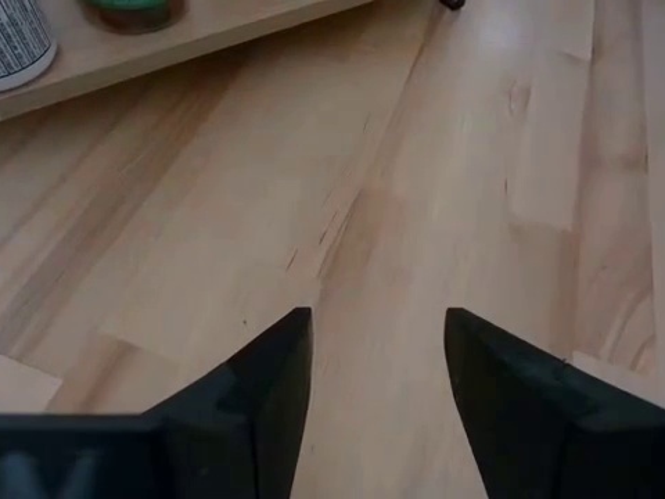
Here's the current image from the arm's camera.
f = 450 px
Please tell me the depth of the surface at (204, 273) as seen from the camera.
approx. 23.7 cm
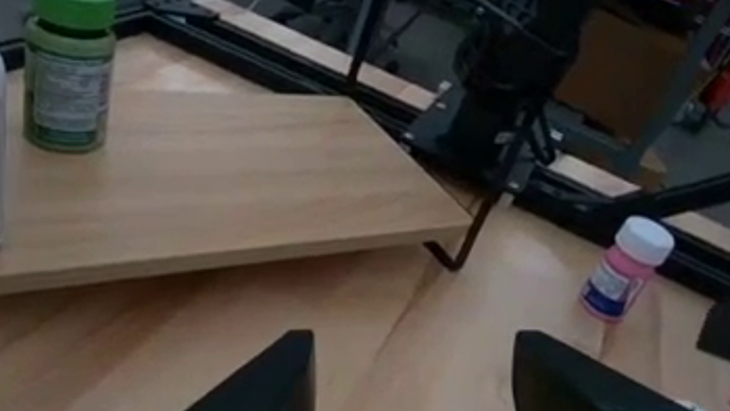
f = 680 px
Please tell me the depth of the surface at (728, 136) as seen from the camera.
approx. 378.7 cm
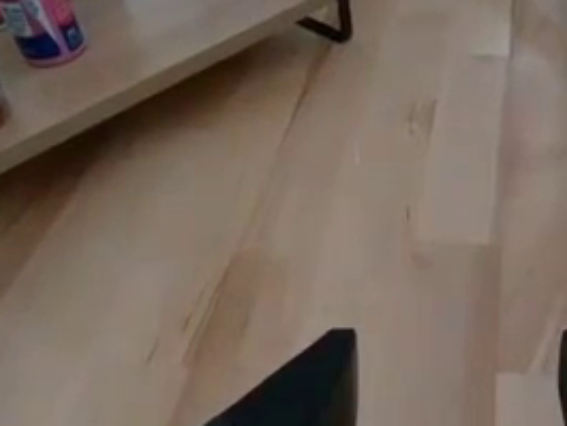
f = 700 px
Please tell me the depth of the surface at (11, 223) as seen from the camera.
approx. 42.0 cm
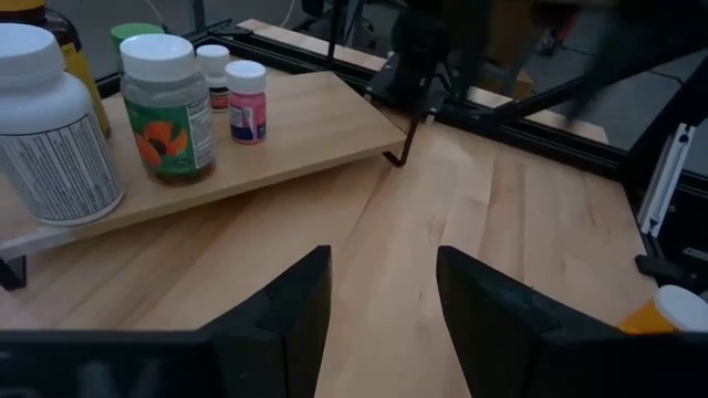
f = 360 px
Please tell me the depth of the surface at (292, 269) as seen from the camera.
approx. 8.6 cm
